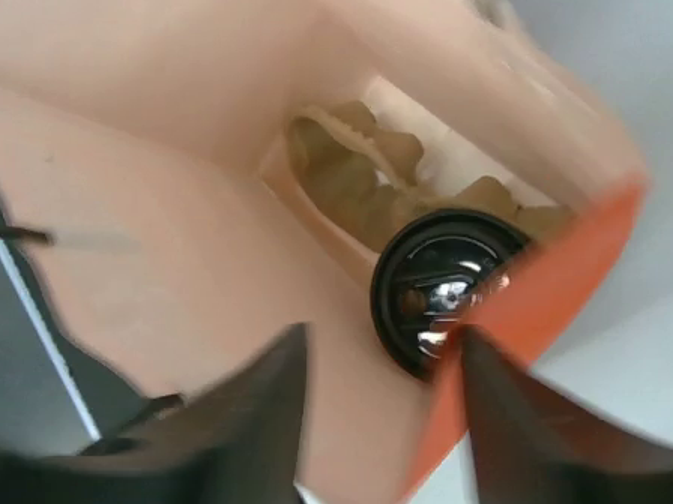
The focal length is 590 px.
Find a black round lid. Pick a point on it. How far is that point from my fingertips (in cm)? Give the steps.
Where the fingertips would meet: pixel (383, 334), depth ≈ 14.9 cm
Black round lid: pixel (430, 270), depth ≈ 30.1 cm
Forward = object depth − fingertip depth = 30.1 − 14.9 = 15.2 cm
Right of the fingertips ≈ 2.3 cm
Down from the fingertips ≈ -1.5 cm
Distance = √(forward² + right² + down²) = √(15.2² + 2.3² + (-1.5)²) = 15.4 cm
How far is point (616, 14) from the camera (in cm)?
39.2
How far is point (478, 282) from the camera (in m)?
0.293
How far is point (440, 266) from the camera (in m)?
0.300
